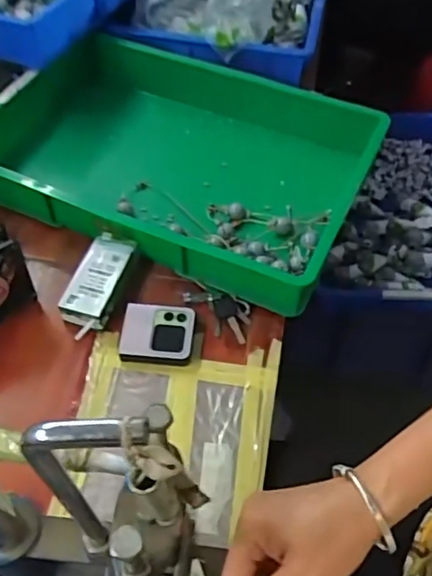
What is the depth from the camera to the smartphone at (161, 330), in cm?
68.9
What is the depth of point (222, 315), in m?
0.71
